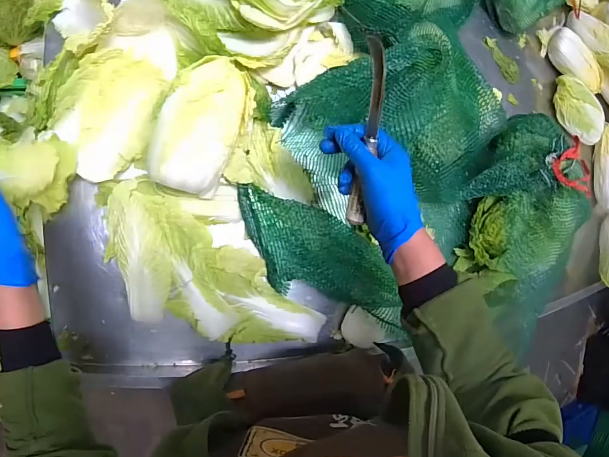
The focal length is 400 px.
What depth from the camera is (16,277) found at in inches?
11.29

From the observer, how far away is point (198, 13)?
519mm

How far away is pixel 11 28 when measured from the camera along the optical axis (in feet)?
1.818

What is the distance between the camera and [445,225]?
0.645 meters

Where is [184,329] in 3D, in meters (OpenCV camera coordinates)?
(-0.171, 0.154, 0.567)

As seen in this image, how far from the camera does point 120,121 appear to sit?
505 mm

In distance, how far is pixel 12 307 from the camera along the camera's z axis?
0.290 m

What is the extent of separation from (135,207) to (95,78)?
196 mm

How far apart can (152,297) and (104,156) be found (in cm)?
21.3

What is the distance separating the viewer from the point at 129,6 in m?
0.469

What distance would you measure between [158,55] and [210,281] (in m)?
0.350

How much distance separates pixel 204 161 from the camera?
0.491m

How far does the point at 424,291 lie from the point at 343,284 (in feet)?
0.610

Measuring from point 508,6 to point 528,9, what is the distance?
44 millimetres

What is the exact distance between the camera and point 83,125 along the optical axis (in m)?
0.490

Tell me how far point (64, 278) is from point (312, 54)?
0.527 metres

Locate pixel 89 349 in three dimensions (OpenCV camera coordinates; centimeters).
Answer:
(-32.7, 20.6, 55.3)

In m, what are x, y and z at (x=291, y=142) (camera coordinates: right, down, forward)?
(-0.018, -0.130, 0.600)
